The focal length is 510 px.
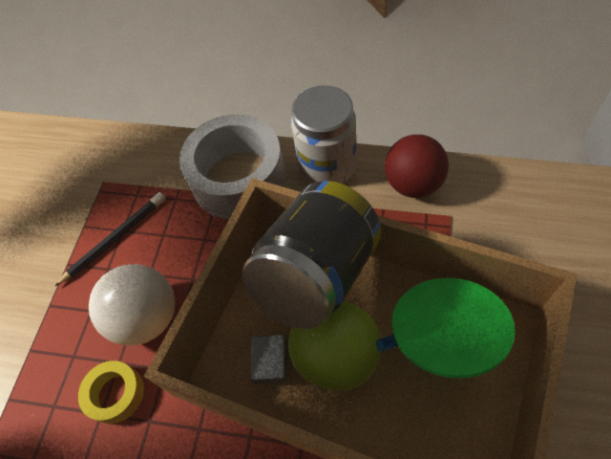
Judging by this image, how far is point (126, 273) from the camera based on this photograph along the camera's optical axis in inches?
18.12

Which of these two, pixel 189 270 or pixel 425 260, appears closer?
pixel 425 260

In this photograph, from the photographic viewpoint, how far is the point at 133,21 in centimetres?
218.8

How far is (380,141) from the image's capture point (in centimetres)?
176.0

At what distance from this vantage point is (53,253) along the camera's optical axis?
56.4 centimetres

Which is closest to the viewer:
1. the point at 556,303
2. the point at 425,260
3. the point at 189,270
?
the point at 556,303

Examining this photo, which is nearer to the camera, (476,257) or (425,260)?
(476,257)

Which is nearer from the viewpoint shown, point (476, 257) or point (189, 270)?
point (476, 257)

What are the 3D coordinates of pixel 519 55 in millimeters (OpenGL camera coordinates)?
(809, 654, -1897)

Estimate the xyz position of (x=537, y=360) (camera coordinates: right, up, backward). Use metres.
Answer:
(0.196, -0.111, -0.424)

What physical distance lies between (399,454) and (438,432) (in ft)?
0.126

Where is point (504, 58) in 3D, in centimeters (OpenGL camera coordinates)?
(75.0, 64.2, -189.6)

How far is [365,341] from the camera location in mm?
407

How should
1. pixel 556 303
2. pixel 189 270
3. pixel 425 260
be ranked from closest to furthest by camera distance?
pixel 556 303 → pixel 425 260 → pixel 189 270

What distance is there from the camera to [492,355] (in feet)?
1.264

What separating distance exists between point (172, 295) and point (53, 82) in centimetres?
189.4

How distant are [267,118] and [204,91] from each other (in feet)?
0.939

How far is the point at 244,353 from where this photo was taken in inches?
19.05

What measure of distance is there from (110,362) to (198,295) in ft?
0.372

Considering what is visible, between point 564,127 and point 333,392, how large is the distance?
160.3 centimetres

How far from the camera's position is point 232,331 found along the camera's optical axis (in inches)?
19.52

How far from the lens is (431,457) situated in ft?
1.391

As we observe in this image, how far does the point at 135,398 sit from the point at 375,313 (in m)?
0.231
